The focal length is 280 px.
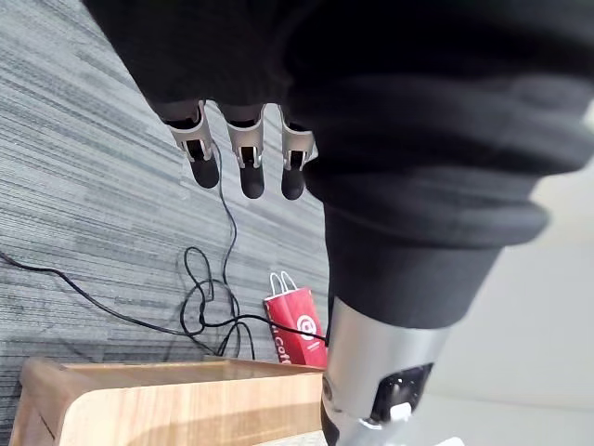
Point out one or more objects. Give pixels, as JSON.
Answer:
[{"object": "stand", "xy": [185, 403]}]

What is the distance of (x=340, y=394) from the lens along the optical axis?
88mm

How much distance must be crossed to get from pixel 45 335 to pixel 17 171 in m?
0.306

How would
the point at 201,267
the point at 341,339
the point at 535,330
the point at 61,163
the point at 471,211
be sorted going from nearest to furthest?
the point at 471,211
the point at 341,339
the point at 61,163
the point at 201,267
the point at 535,330

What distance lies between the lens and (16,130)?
0.527 metres

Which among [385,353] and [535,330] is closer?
[385,353]

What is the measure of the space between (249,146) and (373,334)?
13.1cm

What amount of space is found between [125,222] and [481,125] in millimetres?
729

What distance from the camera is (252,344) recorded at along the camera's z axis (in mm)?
827

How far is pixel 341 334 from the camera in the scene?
0.255ft

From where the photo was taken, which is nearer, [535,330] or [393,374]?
[393,374]

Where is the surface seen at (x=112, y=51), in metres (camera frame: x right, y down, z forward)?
(-0.470, -0.441, 0.690)

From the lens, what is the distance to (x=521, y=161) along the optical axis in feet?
0.166

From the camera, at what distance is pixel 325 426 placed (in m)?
0.099

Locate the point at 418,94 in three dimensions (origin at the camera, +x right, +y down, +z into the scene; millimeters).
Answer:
(20, -23, 48)

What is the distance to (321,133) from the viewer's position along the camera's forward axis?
6.2cm

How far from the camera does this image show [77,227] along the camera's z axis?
56.7 centimetres

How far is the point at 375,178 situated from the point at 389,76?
0.018 m
